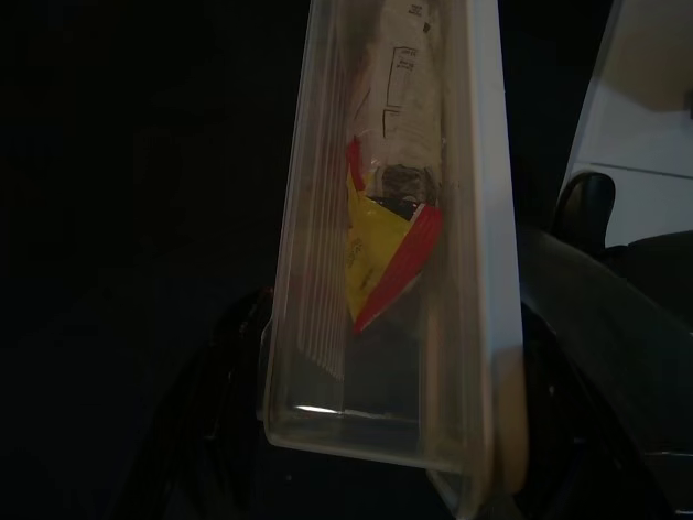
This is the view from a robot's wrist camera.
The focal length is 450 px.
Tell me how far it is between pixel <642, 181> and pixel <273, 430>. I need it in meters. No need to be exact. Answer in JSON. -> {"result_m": 0.68}
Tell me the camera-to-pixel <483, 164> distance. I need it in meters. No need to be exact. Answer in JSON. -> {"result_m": 0.10}
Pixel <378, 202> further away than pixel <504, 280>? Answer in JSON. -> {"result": true}
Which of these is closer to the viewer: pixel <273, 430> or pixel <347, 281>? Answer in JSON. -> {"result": "pixel <273, 430>"}
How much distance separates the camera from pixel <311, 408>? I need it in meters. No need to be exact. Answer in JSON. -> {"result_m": 0.11}
